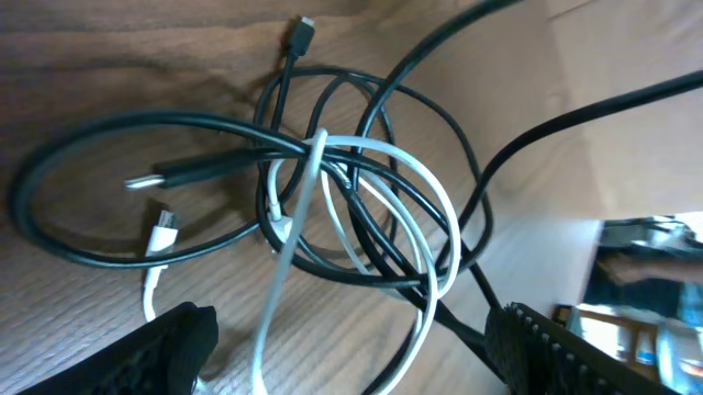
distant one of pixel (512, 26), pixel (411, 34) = Pixel (512, 26).
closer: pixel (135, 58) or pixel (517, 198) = Pixel (135, 58).
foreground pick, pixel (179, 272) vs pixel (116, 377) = Pixel (116, 377).
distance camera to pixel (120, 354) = 6.6 cm.
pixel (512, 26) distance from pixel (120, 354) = 55.6 cm.
